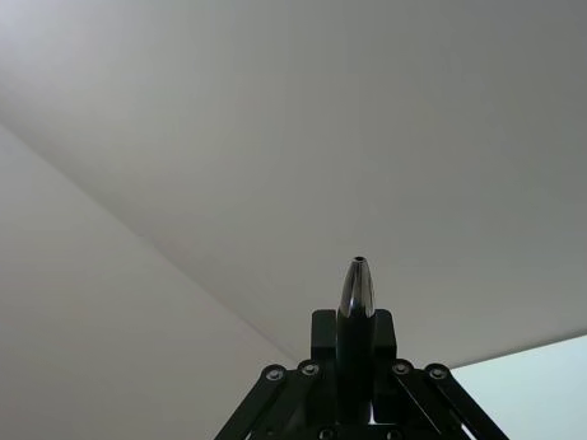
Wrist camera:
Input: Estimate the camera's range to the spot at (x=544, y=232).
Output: 393 mm or so.
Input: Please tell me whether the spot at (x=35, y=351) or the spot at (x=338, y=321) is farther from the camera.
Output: That's the spot at (x=35, y=351).
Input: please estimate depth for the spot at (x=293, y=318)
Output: 791 mm.
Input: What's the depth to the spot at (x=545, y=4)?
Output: Somewhere near 278 mm.
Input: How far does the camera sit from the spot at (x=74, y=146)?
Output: Around 775 mm.
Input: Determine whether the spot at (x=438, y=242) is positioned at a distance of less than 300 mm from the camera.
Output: No
